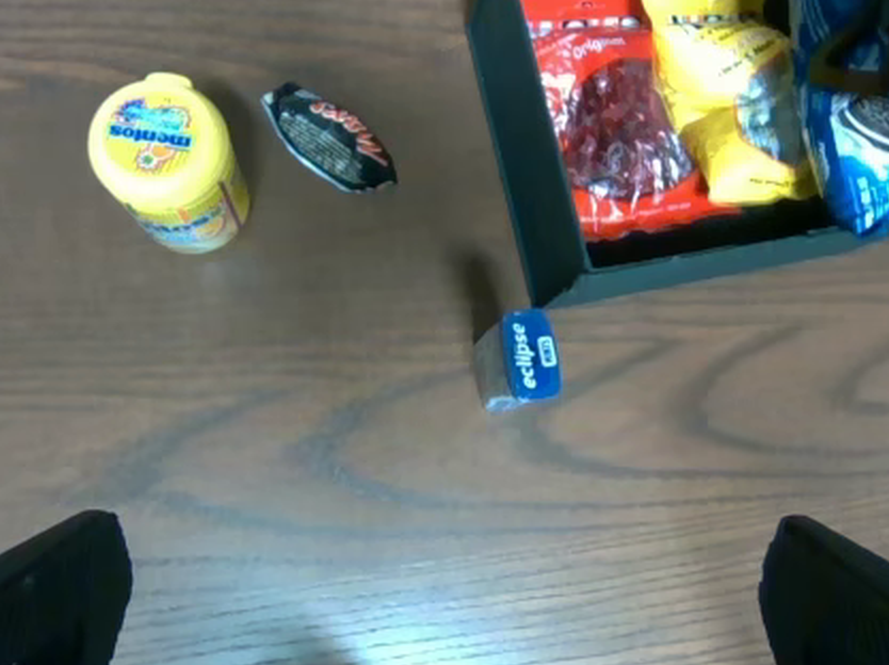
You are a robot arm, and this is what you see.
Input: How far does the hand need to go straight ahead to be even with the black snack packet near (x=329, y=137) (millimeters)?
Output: 305 millimeters
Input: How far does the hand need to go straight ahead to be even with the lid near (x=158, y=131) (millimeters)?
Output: 214 millimeters
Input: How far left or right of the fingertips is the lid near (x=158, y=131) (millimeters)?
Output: left 115 millimeters
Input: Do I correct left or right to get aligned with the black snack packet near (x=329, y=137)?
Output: left
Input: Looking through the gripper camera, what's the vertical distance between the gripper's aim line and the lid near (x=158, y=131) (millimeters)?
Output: up 12 millimeters
